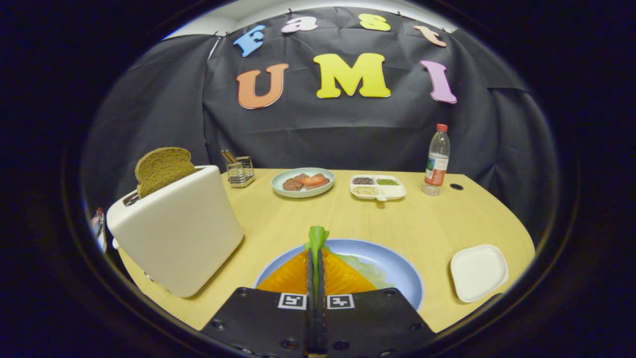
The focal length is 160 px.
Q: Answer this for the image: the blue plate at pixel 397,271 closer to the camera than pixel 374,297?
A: no
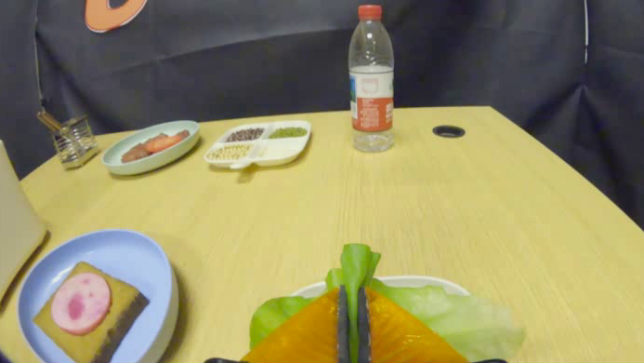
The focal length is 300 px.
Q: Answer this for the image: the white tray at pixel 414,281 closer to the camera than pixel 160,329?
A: no
